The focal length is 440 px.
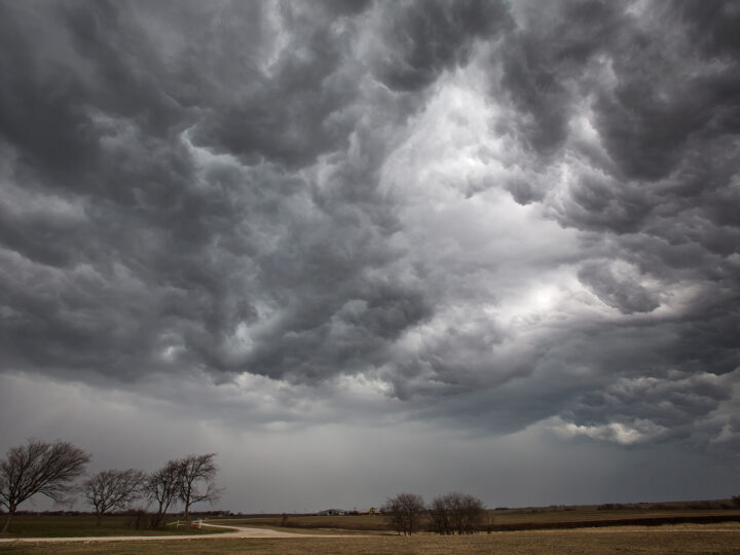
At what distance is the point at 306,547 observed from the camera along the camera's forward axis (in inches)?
1495

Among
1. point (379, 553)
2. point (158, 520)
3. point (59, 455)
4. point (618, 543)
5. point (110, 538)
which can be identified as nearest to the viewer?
point (379, 553)

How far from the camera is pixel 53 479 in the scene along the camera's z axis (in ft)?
214

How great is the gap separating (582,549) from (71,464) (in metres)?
70.6

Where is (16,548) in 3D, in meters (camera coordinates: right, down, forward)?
(-25.08, 19.24, 31.27)

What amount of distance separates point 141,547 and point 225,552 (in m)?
8.83

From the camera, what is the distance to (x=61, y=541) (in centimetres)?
4119

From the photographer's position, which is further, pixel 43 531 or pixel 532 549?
pixel 43 531

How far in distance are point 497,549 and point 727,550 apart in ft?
46.3

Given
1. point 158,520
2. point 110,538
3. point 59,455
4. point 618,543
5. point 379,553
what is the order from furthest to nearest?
point 158,520 > point 59,455 > point 110,538 > point 618,543 > point 379,553

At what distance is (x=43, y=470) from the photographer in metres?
64.2

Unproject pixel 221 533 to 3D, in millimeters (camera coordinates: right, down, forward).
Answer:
(-23344, 40307, 69188)

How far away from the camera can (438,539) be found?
183 ft

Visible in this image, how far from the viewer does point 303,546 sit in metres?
39.5

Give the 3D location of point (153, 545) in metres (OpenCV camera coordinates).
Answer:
(-19.14, 23.68, 38.94)

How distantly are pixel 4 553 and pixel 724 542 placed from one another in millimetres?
50851

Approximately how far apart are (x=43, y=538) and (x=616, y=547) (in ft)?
177

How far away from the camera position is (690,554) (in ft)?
83.2

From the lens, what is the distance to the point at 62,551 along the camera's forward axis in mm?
29906

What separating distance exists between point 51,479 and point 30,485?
8.38ft

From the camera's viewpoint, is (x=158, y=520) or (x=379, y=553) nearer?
(x=379, y=553)

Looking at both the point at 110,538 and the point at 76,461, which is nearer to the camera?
the point at 110,538

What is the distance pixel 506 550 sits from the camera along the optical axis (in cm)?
3155
